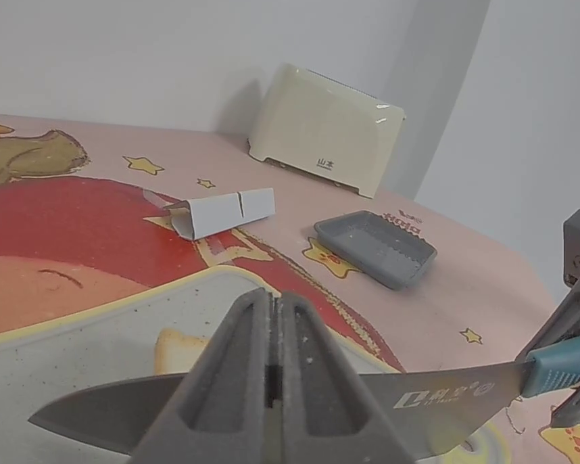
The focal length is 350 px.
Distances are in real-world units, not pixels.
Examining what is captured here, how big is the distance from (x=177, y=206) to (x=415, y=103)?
4.454 ft

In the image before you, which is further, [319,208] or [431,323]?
[319,208]

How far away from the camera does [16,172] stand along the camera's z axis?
218 millimetres

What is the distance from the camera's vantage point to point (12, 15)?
8.99 inches

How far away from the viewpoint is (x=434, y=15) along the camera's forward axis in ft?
4.101

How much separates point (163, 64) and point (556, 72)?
1.399 metres

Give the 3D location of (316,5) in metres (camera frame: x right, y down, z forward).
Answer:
(0.064, -0.480, 0.655)

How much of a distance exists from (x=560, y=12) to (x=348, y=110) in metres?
1.220

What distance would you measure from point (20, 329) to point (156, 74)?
15.57 inches

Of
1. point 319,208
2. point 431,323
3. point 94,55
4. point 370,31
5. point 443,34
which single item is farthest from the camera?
point 443,34

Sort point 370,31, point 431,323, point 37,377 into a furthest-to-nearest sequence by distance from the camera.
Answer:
point 370,31 → point 431,323 → point 37,377

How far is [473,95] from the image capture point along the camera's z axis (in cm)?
122.5

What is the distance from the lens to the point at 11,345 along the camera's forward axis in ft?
0.389

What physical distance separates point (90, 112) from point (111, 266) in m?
0.274

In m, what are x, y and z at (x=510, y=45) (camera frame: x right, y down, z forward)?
(0.874, -0.656, 1.113)

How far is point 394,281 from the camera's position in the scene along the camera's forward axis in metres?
0.319

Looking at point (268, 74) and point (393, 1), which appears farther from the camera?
point (393, 1)

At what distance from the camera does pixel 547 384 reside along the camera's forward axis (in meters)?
0.128

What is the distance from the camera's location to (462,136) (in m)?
1.280

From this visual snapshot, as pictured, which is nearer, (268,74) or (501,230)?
(268,74)

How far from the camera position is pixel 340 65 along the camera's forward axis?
907mm

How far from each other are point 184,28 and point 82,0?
0.538 ft

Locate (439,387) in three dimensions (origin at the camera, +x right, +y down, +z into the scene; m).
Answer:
(0.040, 0.045, 0.096)
